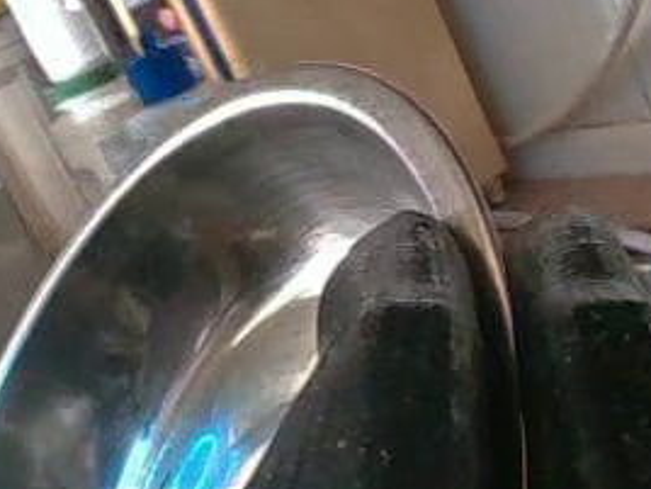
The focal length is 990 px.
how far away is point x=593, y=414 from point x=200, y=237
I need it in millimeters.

129 mm

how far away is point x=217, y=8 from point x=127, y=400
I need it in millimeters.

376 mm

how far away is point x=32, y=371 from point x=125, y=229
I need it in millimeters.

36 mm

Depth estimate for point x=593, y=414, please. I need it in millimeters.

66 mm

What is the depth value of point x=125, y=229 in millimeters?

189 mm

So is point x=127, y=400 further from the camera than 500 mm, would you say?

No

